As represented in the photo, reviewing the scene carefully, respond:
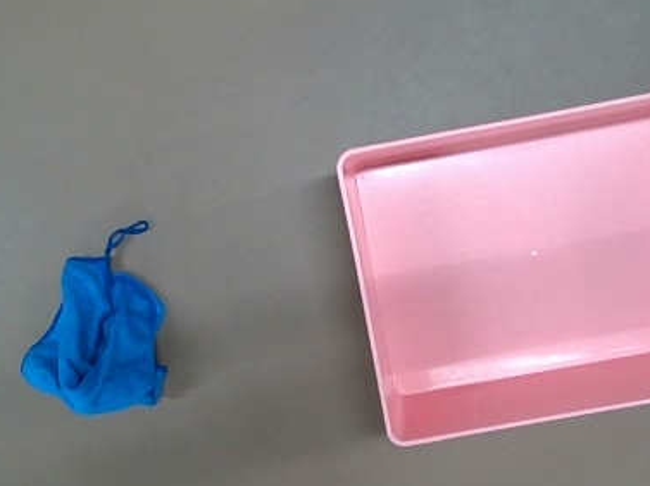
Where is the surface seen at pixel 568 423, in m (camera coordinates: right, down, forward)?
(0.234, 0.173, 0.620)

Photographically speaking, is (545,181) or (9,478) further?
(9,478)

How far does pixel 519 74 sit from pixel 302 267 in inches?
10.25

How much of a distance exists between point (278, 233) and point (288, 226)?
0.012 m

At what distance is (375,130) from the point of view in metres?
0.611

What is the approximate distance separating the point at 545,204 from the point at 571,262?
60mm

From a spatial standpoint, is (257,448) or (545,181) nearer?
(545,181)

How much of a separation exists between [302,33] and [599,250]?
331 millimetres

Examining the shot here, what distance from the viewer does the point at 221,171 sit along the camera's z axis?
62.4 cm

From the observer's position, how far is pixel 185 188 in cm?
62.8

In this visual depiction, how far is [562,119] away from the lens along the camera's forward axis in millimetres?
530

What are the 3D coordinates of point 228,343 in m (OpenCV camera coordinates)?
(-0.092, 0.097, 0.637)

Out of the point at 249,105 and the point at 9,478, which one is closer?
the point at 249,105

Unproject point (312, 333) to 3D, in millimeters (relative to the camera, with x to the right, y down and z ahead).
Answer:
(-11, 86, 630)

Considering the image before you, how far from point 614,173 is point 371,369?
0.286 m

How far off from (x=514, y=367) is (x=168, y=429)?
342 millimetres

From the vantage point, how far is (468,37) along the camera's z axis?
23.60 inches

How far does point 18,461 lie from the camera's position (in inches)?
25.99

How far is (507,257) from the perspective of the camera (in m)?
0.609

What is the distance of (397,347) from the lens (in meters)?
0.624

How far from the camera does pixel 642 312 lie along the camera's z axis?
606 millimetres
